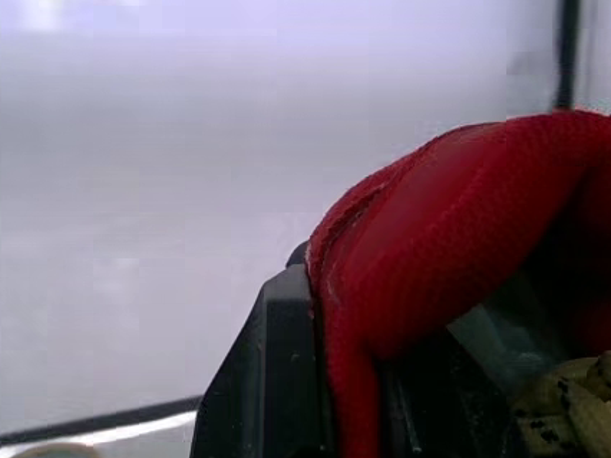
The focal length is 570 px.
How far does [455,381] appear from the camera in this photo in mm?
64

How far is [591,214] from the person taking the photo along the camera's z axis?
72 millimetres

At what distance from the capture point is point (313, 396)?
0.203ft

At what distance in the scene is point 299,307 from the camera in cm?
7.5

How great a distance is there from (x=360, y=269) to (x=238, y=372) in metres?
0.019

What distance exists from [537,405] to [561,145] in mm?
38

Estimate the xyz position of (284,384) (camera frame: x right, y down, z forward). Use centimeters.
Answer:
(-0.2, 1.7, 6.3)

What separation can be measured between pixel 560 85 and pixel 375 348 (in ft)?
2.919

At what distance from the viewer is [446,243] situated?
6.2 cm

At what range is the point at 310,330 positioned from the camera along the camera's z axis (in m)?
0.070

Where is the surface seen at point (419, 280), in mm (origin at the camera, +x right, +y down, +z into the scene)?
(12, 6, 62)

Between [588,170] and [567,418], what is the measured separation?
0.034 meters

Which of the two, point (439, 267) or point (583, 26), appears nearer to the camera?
point (439, 267)

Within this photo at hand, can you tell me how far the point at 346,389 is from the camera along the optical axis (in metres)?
0.063

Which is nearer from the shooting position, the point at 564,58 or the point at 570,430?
the point at 570,430

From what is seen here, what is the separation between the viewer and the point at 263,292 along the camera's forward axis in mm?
81

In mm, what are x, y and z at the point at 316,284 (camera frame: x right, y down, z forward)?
(2, 8, 81)

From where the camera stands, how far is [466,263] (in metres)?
0.062

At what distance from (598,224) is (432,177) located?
0.022 m

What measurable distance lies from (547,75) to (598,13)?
103 mm
